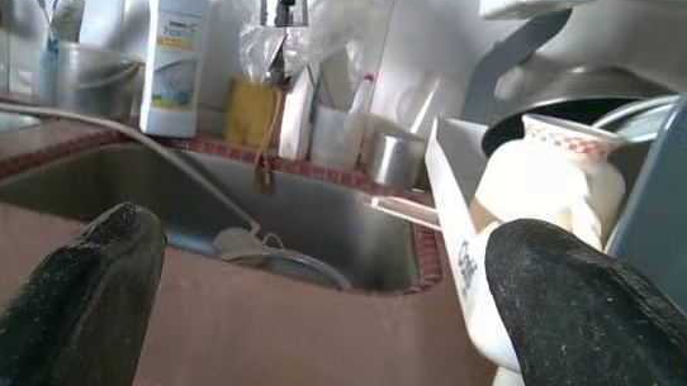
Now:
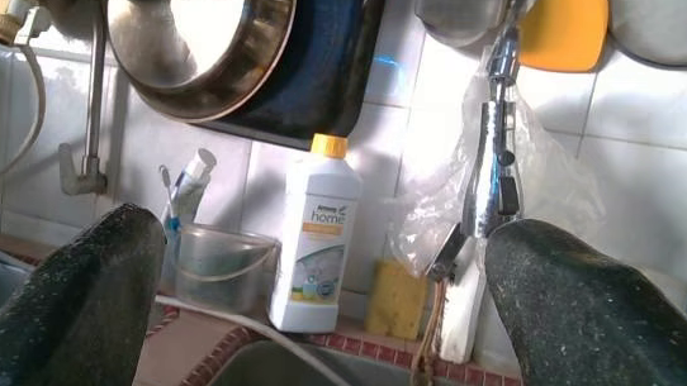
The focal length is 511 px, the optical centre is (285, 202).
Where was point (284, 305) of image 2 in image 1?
[147, 111]
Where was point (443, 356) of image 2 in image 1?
[280, 154]
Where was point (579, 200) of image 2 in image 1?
[367, 4]
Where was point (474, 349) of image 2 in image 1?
[309, 150]
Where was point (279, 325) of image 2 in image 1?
[144, 129]
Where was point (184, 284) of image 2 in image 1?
[62, 94]
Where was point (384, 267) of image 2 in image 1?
[238, 85]
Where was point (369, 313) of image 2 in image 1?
[227, 124]
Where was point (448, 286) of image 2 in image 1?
[286, 96]
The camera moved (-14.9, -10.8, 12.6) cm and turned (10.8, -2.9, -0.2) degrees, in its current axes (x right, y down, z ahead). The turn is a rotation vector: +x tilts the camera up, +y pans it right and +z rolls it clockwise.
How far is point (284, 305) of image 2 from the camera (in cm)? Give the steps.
Match in image 1: (147, 111)
Lens distortion: small
With the camera's turn undone = (147, 111) rotated by (-10.8, 2.9, 0.2) degrees = (176, 208)
Disparity in x = 176 - 284 = -108 px
Pixels from centre = 176 - 285 = -109 px
Depth = (focal length * move right - pixels from centre * move ahead) / disparity = (511 * (-14.9) - (-109) * 12.6) / (-108) = (-7613.9 - (-1373.4)) / (-108) = -6240.5 / (-108) = 57.8 cm
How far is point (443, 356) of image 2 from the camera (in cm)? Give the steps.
Match in image 1: (280, 154)
Lens distortion: small
With the camera's turn undone = (280, 154) rotated by (-10.8, 2.9, 0.2) degrees = (306, 251)
Disparity in x = 306 - 443 = -137 px
Pixels from centre = 306 - 285 = 21 px
Depth = (focal length * move right - pixels from centre * move ahead) / disparity = (511 * (-14.9) - 21 * 12.6) / (-137) = (-7613.9 - 264.6) / (-137) = -7878.5 / (-137) = 57.5 cm
